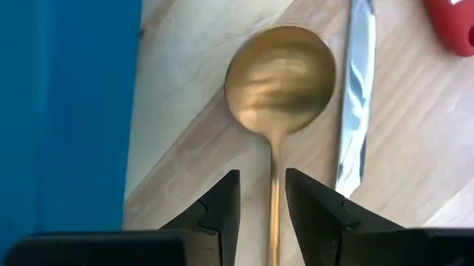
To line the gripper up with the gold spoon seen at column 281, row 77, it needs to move 9 mm right.
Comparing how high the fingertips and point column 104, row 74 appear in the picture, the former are lower.
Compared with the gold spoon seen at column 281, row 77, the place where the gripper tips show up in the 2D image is lower.
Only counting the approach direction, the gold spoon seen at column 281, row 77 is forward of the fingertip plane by 14 mm.
